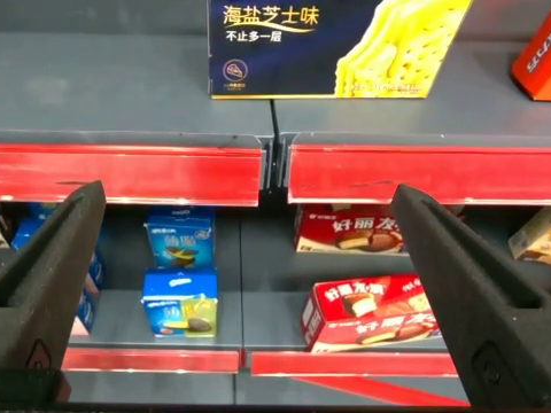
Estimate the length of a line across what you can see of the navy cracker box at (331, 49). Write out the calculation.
Physical size ≈ 15.7 cm
Opposite edges: (209, 49), (447, 49)
Apparent size = 447 − 209 = 238 px
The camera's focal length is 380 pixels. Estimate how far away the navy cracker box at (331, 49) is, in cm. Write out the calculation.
Distance from the camera = focal length × physical size ÷ apparent size = 380 × 15.7 ÷ 238 = 25.1 cm
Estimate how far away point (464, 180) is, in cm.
25.9
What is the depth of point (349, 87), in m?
0.271
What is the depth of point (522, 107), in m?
0.270
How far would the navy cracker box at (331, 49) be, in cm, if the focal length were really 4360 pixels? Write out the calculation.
Distance from the camera = focal length × physical size ÷ apparent size = 4360 × 15.7 ÷ 238 = 287.6 cm
